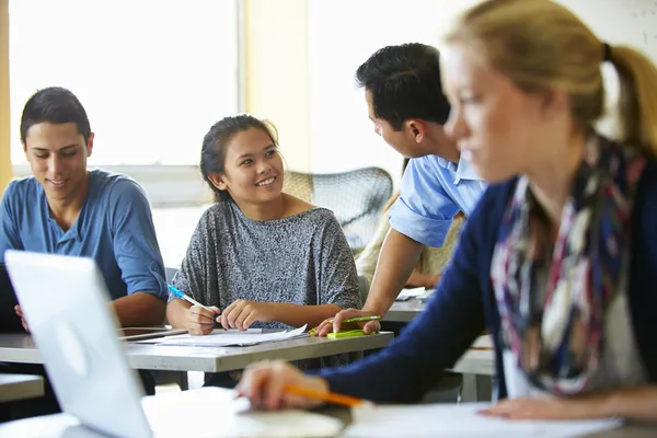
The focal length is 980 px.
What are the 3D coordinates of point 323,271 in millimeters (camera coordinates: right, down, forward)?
(-14, 145, 2729)

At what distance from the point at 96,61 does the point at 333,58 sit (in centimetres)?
172

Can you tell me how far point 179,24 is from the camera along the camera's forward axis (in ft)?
17.9

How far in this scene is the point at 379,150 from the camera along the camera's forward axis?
19.1ft

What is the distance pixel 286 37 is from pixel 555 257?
506 cm

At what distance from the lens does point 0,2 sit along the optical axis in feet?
12.4

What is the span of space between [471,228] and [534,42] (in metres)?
0.31

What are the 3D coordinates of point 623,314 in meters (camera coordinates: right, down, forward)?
(0.35, 0.11, 1.17)

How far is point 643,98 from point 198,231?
1.82 meters

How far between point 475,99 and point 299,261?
1627 mm

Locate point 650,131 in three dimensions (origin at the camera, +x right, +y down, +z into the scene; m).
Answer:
(0.41, -0.11, 1.26)

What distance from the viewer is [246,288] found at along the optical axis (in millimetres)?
2834

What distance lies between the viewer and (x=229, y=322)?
246cm

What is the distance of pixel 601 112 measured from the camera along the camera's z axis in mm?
1257

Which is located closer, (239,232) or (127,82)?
(239,232)

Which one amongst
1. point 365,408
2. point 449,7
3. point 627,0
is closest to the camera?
point 365,408

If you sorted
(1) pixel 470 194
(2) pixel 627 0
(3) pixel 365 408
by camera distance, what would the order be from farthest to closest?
(2) pixel 627 0 → (1) pixel 470 194 → (3) pixel 365 408

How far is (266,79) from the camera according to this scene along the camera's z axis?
6066 millimetres

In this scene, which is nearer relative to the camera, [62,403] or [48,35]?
[62,403]

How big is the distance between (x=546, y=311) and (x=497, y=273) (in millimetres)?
95

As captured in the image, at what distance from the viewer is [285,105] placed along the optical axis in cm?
612

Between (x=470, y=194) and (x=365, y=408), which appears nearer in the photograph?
(x=365, y=408)

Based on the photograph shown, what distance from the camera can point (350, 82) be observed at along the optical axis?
19.7 feet
